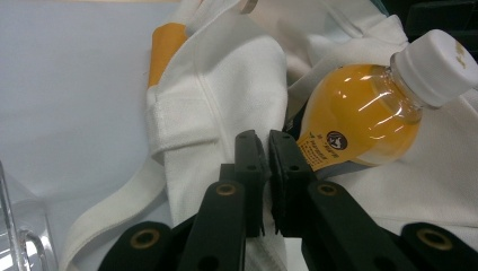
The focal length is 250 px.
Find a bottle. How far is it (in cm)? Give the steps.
Position in the image: (354, 127)
Endpoints: (358, 64), (412, 142)
Apparent span = √((412 − 358)² + (142 − 64)²) = 95 px
Actual span ≈ 4.7 cm
Distance = focal length × actual span ÷ apparent span = 250 × 4.7 ÷ 95 = 12.4 cm
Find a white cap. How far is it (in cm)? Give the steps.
Position in the image: (436, 67)
Endpoints: (418, 38), (456, 96)
Apparent span = √((456 − 418)² + (96 − 38)²) = 69 px
Actual span ≈ 2.8 cm
Distance = focal length × actual span ÷ apparent span = 250 × 2.8 ÷ 69 = 10.1 cm
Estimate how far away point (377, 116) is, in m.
0.114
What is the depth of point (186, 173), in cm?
11.8
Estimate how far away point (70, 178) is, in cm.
17.2
